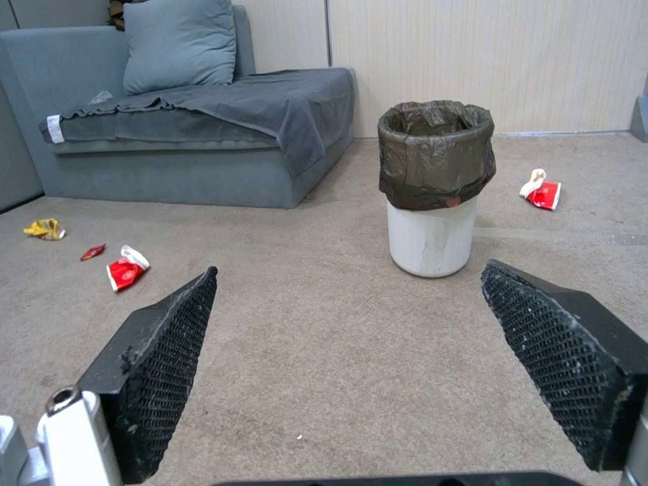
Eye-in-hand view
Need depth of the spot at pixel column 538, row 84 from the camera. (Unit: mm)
1401 millimeters.

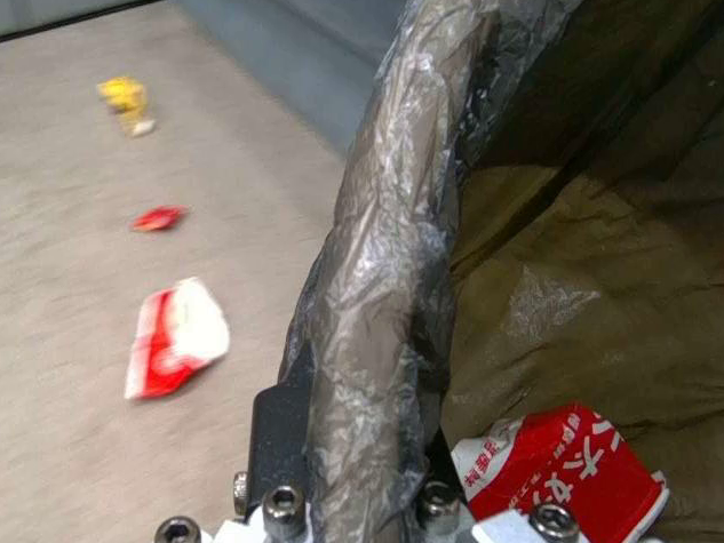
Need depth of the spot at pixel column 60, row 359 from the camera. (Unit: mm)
603 millimeters.

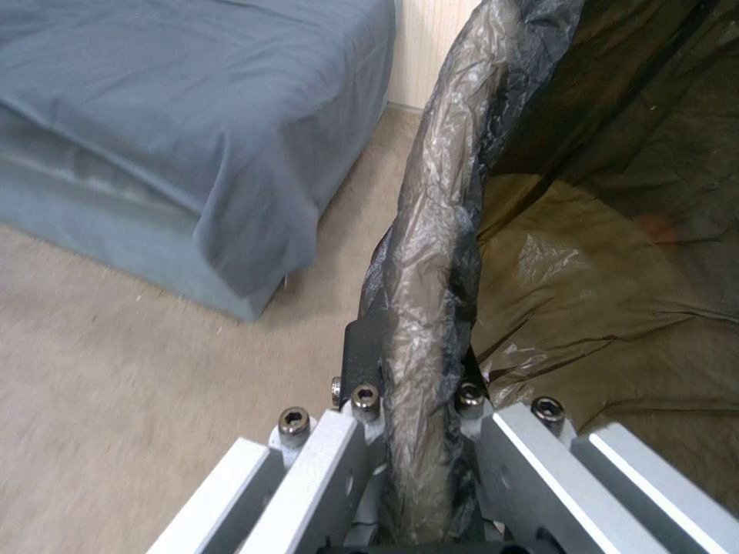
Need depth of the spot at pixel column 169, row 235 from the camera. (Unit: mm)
587 millimeters.

